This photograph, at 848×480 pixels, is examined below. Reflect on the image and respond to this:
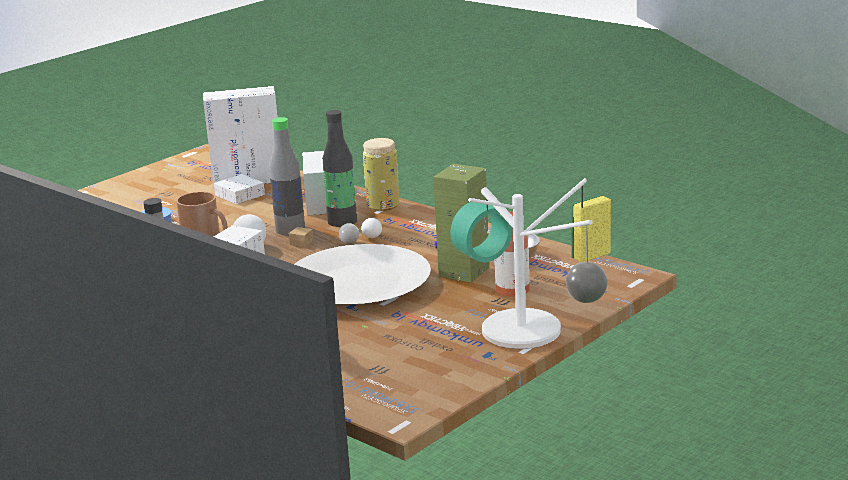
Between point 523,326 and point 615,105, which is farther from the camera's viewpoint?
point 615,105

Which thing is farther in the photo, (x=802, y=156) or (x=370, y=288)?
(x=802, y=156)

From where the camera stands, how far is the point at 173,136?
6117 millimetres

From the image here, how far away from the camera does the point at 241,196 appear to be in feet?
9.674

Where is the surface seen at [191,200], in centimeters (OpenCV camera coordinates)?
(-45.5, -7.7, 273.4)

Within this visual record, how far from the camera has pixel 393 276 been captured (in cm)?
255.1

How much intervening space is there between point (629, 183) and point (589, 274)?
3243mm

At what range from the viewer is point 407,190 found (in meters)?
5.352

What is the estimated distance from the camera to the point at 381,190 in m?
2.843

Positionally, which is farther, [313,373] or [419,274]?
[419,274]

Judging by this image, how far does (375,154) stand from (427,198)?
8.027ft

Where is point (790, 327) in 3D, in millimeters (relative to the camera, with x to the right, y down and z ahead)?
(1085, 259, 4134)

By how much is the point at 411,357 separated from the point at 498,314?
18.7 cm

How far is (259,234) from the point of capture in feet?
8.516

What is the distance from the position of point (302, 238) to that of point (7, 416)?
63.7 centimetres

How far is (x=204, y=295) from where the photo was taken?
198.7 cm

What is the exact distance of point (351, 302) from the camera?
2428 mm
